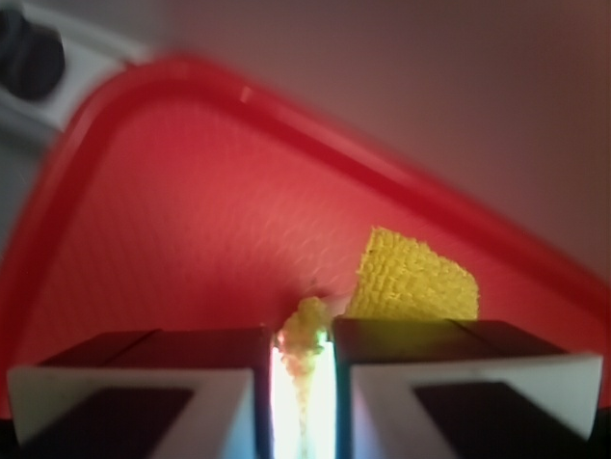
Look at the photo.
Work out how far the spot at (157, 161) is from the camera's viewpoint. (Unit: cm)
Approx. 17 cm.
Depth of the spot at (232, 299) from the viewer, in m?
Approx. 0.18 m.
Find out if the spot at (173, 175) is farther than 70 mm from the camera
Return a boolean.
True
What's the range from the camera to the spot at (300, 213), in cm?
Approx. 19 cm.
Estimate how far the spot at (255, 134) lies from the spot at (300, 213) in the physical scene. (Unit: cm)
Approx. 5 cm.
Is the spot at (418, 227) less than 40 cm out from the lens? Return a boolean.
True
